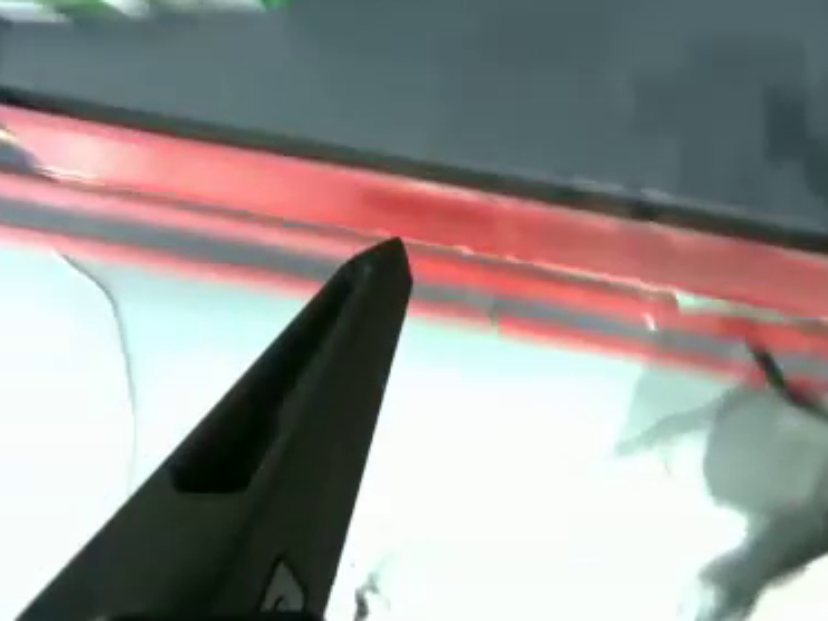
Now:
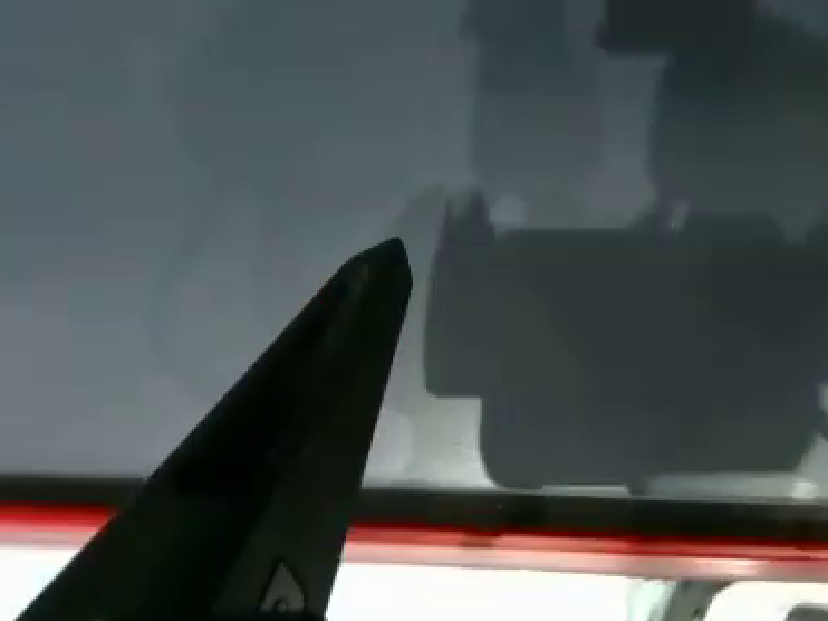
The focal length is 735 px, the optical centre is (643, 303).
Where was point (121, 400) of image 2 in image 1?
[512, 123]
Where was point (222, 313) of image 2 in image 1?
[575, 84]
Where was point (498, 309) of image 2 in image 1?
[730, 103]
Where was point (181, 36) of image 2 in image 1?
out of view
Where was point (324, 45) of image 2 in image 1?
out of view
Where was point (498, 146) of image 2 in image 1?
[744, 14]
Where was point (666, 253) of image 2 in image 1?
out of view
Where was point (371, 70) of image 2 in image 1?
out of view
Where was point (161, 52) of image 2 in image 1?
out of view
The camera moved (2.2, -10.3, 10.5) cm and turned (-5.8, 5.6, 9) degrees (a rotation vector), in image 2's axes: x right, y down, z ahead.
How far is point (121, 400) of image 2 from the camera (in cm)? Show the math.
Same point in image 1: (512, 123)
Lens distortion: small
Corrected for the turn = (512, 123) rotated by (5.8, -5.6, -9) degrees = (397, 67)
Disparity in y = 67 − 400 = -333 px
Pixels from centre = 67 − 303 = -236 px
Depth = (focal length × move down − pixels from centre × move ahead) / disparity = (735 × (-10.3) − (-236) × 10.5) / (-333) = (-7570.5 − (-2478)) / (-333) = -5092.5 / (-333) = 15.3 cm
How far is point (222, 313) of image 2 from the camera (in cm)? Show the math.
Same point in image 1: (575, 84)
Lens distortion: small
Corrected for the turn = (575, 84) rotated by (5.8, -5.6, -9) degrees = (457, 16)
Disparity in y = 16 − 313 = -297 px
Pixels from centre = 16 − 303 = -287 px
Depth = (focal length × move down − pixels from centre × move ahead) / disparity = (735 × (-10.3) − (-287) × 10.5) / (-297) = (-7570.5 − (-3013.5)) / (-297) = -4557 / (-297) = 15.3 cm
